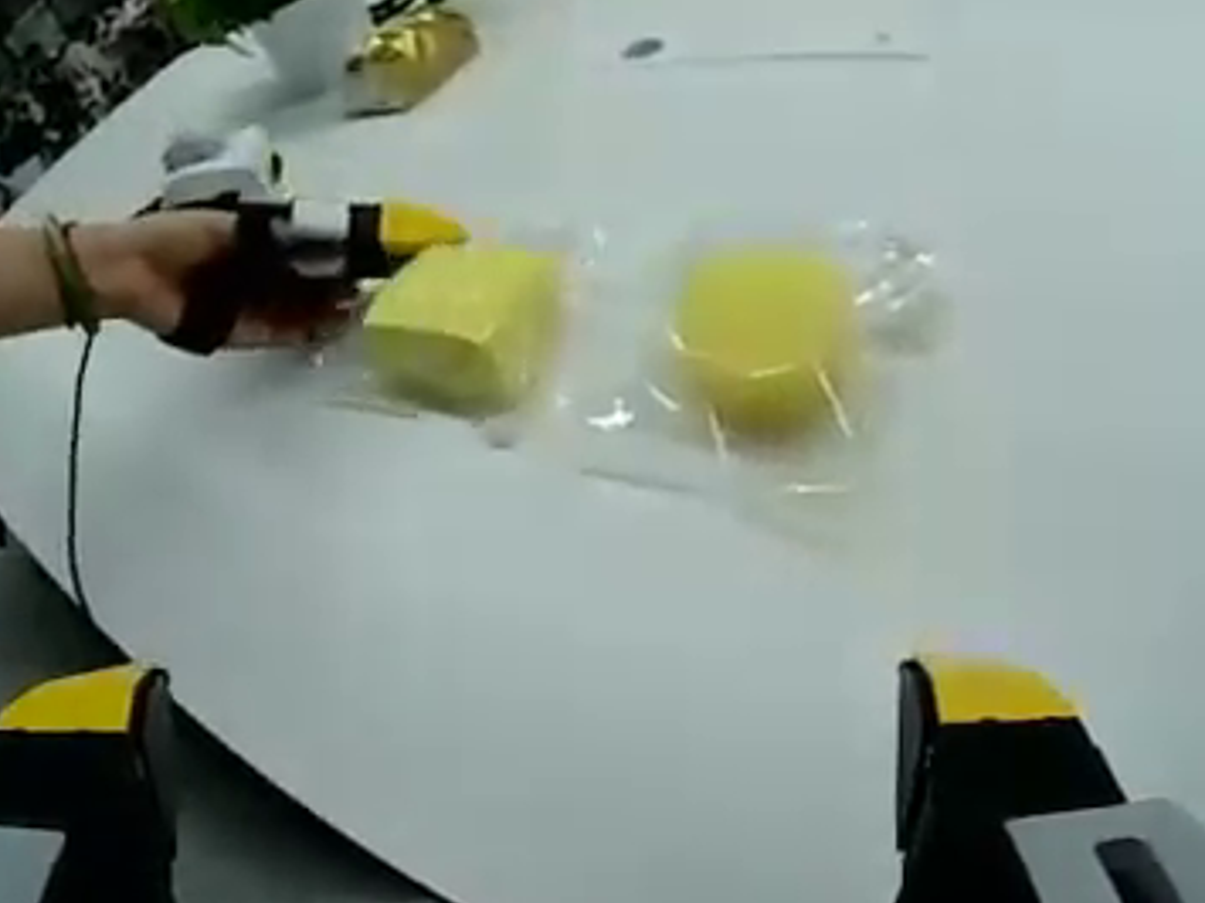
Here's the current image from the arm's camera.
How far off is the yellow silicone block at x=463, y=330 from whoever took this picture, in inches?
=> The depth is 13.6 in.
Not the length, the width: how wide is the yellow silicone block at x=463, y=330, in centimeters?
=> It measures about 10.1 cm.
